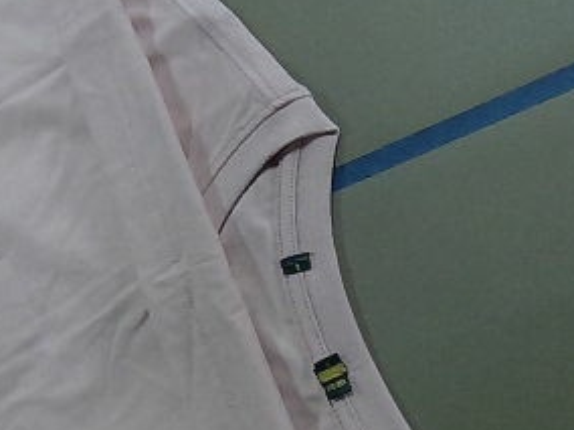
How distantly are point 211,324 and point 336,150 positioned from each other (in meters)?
0.090

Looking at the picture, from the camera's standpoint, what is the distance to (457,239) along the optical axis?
36.8cm

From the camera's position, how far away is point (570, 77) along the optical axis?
0.364 metres

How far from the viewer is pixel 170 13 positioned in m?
0.443

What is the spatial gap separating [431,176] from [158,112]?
0.131 meters

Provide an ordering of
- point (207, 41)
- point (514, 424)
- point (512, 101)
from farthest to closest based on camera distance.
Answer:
point (207, 41) → point (512, 101) → point (514, 424)

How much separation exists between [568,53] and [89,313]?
9.18 inches

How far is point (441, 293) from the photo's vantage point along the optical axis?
1.199ft

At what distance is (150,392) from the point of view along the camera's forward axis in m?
0.402

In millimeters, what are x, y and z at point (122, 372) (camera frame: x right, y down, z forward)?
(-71, 69, 410)

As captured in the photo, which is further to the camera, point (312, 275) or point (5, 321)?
point (5, 321)

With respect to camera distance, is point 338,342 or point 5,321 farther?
point 5,321

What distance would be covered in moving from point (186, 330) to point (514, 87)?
16.9 centimetres

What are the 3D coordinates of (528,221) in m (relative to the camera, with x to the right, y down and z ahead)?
(0.094, 0.002, 0.358)

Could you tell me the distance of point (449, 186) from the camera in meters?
0.374

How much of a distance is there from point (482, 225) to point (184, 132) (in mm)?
142

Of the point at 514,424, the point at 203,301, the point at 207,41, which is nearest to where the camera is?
the point at 514,424

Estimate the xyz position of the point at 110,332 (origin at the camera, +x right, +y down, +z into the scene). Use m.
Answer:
(-0.077, 0.052, 0.417)

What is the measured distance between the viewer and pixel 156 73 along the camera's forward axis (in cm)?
43.9

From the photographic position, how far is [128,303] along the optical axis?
41.6cm

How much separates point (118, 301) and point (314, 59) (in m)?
0.137

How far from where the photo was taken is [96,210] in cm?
43.4

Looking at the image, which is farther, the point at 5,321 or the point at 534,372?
the point at 5,321
